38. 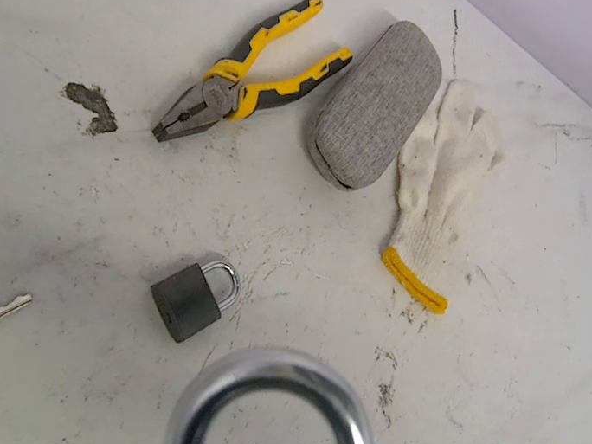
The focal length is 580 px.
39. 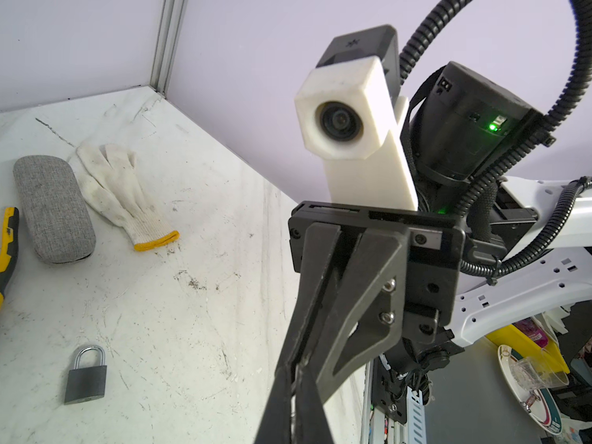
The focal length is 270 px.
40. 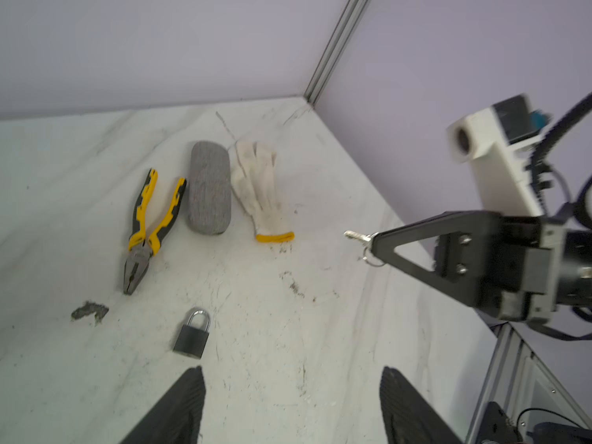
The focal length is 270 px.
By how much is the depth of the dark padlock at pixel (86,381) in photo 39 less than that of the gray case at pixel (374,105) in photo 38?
12.9 centimetres.
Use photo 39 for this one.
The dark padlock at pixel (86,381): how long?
About 5.4 centimetres.
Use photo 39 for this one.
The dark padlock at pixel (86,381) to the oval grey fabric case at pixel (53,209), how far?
About 19.5 centimetres.
